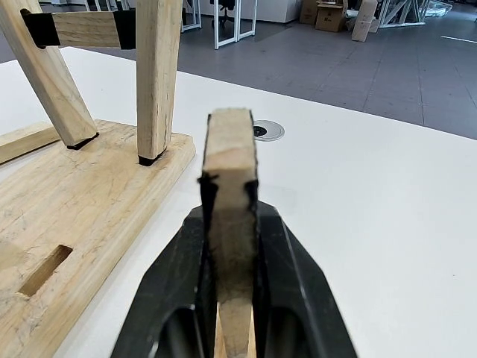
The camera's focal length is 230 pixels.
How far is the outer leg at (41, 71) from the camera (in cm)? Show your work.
Actual size ≈ 3.5 cm
Edges: (27, 78), (63, 61)
Size in pixels = √((63 − 27)² + (78 − 61)²) = 40 px
Distance from the camera = focal length × actual size ÷ size in pixels = 230 × 3.5 ÷ 40 = 20.1 cm
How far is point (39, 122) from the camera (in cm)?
27.4
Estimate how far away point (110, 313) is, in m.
0.144
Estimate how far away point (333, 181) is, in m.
0.231
